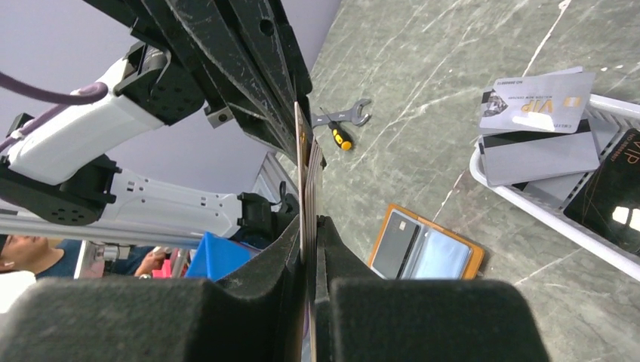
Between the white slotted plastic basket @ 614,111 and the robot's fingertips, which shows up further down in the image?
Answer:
The robot's fingertips.
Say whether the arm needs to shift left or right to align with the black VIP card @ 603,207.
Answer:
Right.
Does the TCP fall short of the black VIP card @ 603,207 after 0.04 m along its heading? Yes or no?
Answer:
Yes.
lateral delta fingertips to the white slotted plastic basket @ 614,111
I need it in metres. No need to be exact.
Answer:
Right 0.23 m.
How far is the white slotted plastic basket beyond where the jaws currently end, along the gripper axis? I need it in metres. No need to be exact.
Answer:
0.12 m.
